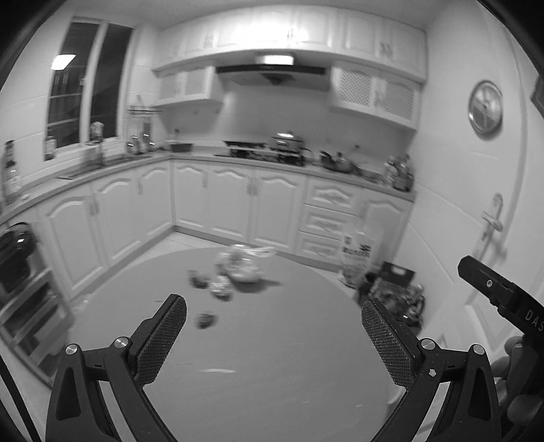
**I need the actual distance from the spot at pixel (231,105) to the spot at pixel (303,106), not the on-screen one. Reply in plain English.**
The actual distance between the spot at pixel (231,105) and the spot at pixel (303,106) is close to 0.80 m.

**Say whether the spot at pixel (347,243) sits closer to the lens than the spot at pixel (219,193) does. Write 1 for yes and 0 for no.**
1

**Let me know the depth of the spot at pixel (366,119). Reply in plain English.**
The camera's distance to the spot at pixel (366,119) comes out to 1.76 m.

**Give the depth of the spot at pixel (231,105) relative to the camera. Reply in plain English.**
The spot at pixel (231,105) is at a depth of 2.05 m.

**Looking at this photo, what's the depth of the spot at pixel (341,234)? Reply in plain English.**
The scene depth at the spot at pixel (341,234) is 1.73 m.

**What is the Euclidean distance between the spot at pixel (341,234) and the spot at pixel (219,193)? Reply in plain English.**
As the crow flies, the spot at pixel (341,234) to the spot at pixel (219,193) is 1.13 m.

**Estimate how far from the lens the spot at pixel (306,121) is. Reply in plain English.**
The z-distance from the camera to the spot at pixel (306,121) is 1.94 m.

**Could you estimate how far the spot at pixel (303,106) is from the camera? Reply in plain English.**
The range from the camera to the spot at pixel (303,106) is 1.88 m.

